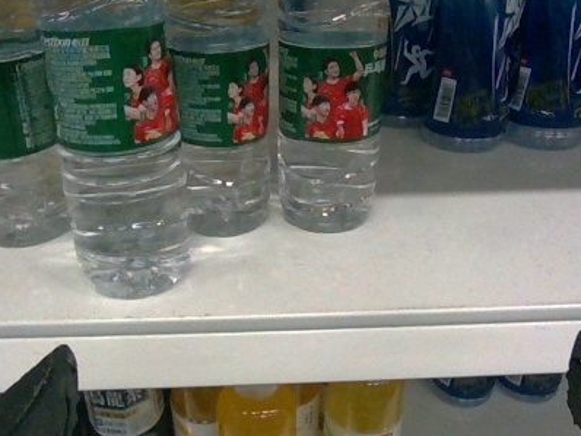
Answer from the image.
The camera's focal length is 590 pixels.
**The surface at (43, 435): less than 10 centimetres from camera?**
yes

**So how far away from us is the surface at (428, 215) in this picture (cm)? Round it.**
40 centimetres

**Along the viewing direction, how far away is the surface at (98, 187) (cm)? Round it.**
27 centimetres

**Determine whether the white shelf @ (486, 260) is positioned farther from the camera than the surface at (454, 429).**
no

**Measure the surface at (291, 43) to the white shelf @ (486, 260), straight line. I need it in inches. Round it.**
7 inches

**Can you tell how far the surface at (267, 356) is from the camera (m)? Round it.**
0.30 metres

